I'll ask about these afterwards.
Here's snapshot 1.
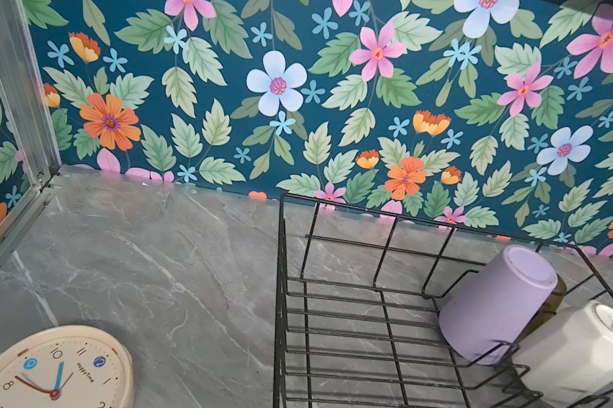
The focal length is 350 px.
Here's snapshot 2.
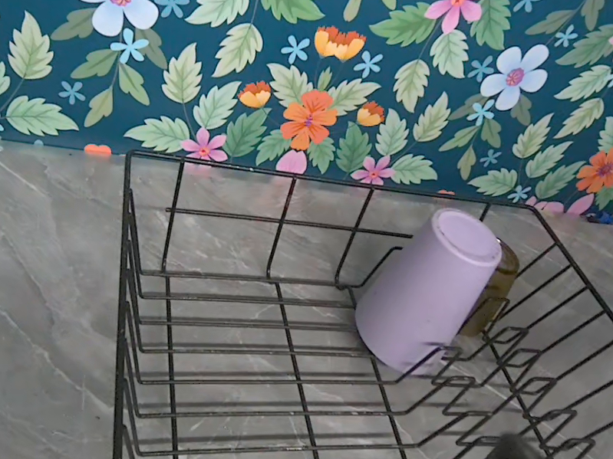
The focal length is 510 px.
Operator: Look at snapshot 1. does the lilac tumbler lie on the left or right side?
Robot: right
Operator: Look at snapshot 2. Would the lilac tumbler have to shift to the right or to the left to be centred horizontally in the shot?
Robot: left
